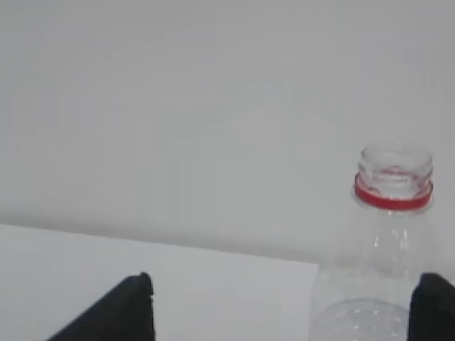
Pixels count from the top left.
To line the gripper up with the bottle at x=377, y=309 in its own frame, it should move 1.7 inches right and 2.4 inches down.
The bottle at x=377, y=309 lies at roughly 8.3 inches from the camera.
